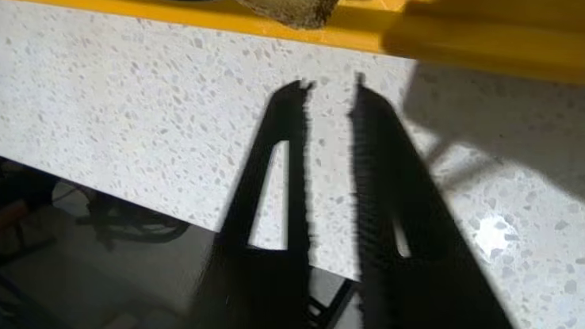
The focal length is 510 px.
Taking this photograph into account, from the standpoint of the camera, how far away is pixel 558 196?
16.8 cm

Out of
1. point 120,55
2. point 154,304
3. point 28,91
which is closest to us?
point 120,55

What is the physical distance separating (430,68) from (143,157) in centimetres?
15.7

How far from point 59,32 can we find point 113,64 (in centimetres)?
4.1

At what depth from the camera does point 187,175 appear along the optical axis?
0.831ft

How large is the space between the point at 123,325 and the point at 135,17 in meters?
1.74

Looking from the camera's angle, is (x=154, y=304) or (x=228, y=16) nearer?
(x=228, y=16)

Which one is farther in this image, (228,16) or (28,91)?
(28,91)

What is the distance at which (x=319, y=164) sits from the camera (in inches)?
8.27

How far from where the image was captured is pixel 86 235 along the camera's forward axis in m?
1.82

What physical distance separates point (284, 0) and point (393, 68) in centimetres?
5.4

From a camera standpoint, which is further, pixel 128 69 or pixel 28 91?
pixel 28 91

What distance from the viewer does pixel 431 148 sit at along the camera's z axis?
0.601 ft

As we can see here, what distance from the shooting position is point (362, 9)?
17.1cm

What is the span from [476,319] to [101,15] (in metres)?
0.22

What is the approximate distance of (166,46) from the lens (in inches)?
8.93

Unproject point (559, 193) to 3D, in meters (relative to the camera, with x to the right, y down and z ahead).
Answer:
(0.086, 0.009, 0.167)

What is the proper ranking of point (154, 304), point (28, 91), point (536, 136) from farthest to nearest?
point (154, 304) > point (28, 91) > point (536, 136)

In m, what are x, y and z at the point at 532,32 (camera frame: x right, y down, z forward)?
(0.070, -0.039, 0.149)

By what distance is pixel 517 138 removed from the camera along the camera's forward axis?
167 mm

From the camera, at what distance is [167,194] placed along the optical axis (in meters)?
0.27

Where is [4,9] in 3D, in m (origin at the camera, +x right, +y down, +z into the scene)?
(-0.162, -0.087, 0.279)

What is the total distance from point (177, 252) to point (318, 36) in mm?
1506
